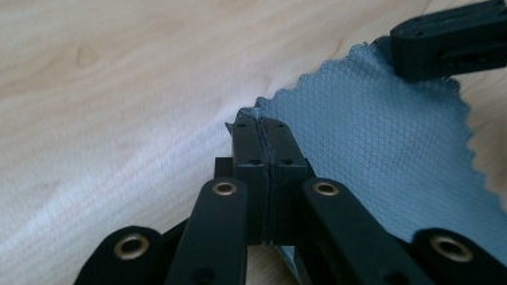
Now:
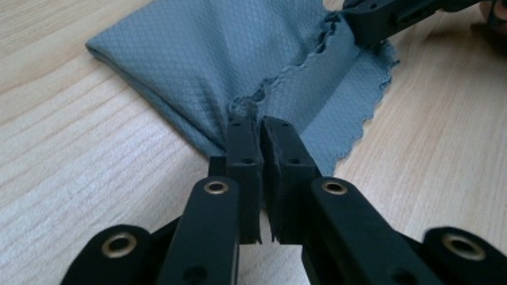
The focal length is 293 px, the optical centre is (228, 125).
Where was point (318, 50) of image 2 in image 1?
moved
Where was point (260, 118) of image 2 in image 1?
moved
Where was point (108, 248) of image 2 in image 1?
on the gripper
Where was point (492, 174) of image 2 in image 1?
out of view
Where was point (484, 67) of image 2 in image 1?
out of view
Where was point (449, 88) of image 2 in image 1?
out of view
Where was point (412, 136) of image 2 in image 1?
out of view
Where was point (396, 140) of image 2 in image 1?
out of view
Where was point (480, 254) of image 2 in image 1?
on the gripper
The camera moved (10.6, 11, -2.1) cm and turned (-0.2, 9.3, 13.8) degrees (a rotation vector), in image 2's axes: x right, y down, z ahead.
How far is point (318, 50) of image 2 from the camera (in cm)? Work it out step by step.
Same point in image 1: it moved, so can't triangulate
Depth by eye ≈ 12.8 cm
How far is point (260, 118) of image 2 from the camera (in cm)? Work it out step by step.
Same point in image 1: it moved, so can't triangulate
Depth by eye ≈ 10.5 cm
